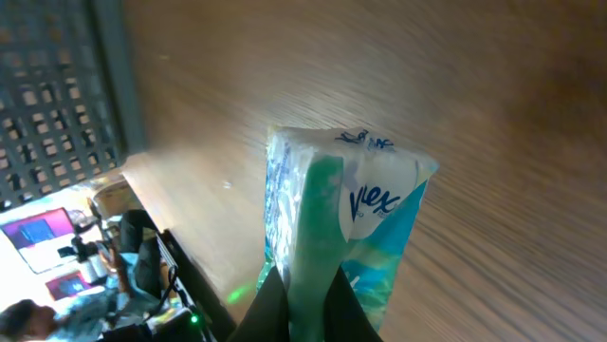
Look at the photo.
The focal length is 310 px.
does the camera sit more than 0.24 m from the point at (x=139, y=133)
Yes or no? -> Yes
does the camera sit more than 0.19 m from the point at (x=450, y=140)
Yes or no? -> No
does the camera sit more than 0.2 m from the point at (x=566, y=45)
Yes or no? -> No
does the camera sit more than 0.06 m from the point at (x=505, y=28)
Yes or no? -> Yes
